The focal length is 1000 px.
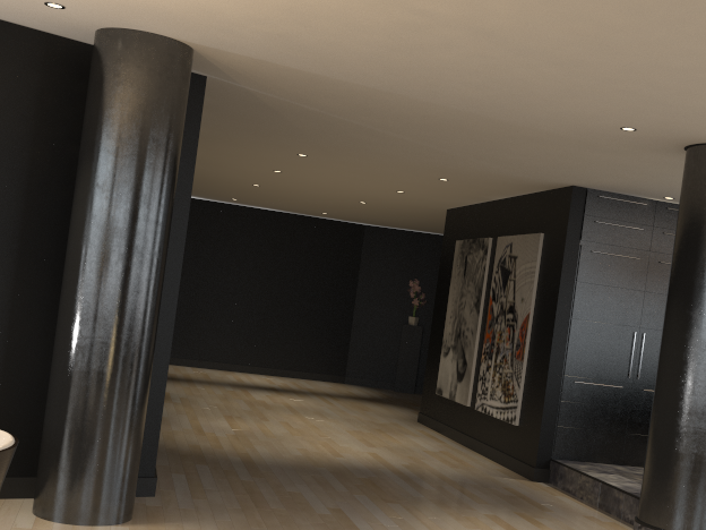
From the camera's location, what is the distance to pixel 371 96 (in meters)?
6.48

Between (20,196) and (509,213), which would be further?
(509,213)

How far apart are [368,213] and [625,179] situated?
22.6 feet

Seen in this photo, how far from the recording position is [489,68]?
531cm

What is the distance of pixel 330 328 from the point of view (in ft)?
55.6

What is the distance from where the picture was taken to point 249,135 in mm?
8875

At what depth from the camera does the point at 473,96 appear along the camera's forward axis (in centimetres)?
604

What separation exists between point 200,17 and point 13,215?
172 centimetres

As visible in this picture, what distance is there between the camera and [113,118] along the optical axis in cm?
561

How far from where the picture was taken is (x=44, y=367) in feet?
19.9

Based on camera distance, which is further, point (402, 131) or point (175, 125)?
point (402, 131)

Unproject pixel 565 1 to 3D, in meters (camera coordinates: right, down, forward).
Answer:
(0.86, -1.07, 4.06)

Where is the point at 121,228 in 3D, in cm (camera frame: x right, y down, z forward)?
(-127, -20, 559)

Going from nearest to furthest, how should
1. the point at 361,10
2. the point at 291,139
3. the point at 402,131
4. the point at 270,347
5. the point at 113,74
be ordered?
1. the point at 361,10
2. the point at 113,74
3. the point at 402,131
4. the point at 291,139
5. the point at 270,347

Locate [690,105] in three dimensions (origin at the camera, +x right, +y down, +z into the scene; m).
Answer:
(1.87, -0.88, 5.47)

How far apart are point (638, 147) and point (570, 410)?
3046 mm

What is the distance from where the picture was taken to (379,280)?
17023 mm

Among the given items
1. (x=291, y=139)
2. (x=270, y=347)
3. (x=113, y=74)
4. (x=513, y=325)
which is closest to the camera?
(x=113, y=74)

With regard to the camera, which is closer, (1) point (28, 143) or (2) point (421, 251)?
(1) point (28, 143)

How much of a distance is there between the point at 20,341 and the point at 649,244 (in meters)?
5.77

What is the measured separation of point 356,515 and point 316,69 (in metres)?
2.91

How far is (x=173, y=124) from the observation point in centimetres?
575

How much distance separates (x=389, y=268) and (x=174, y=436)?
8.42 meters
